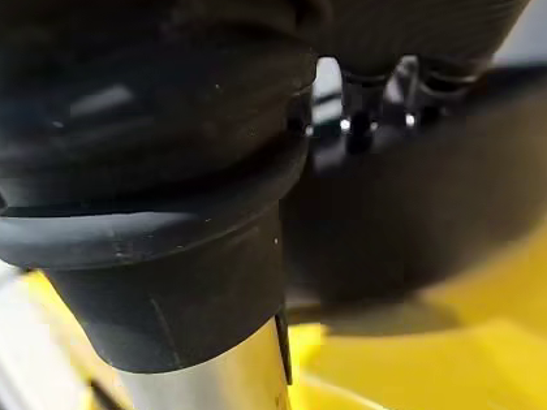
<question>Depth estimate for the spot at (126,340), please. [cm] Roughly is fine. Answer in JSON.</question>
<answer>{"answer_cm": 7}</answer>
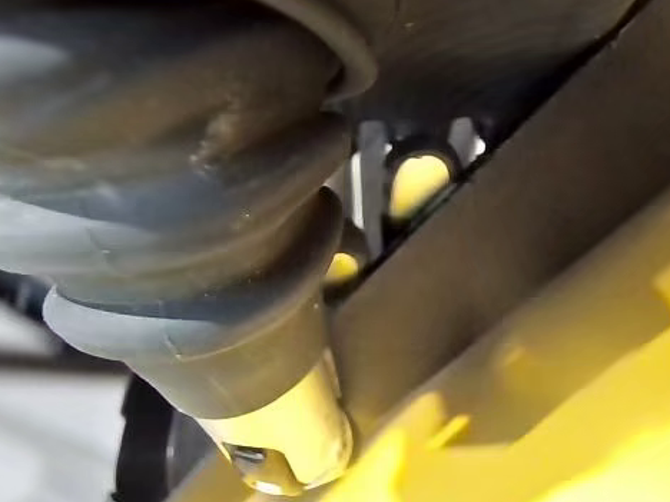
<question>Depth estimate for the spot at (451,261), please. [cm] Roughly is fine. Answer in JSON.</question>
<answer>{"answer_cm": 12}</answer>
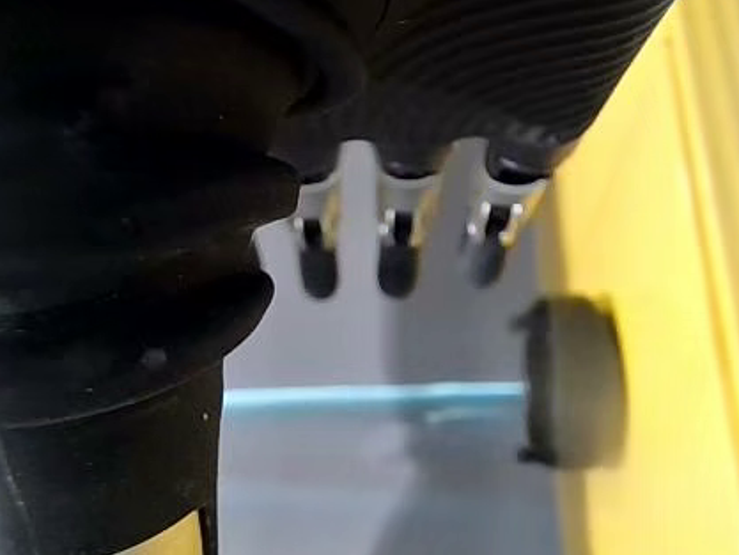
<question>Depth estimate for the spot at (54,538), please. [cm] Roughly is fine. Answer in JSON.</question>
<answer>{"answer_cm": 6}</answer>
